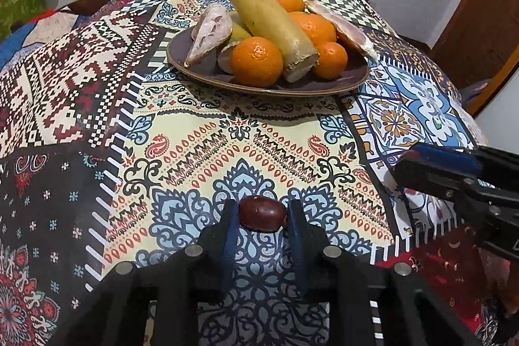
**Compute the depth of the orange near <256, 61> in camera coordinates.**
14.4 cm

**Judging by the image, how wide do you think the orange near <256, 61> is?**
3.6 cm

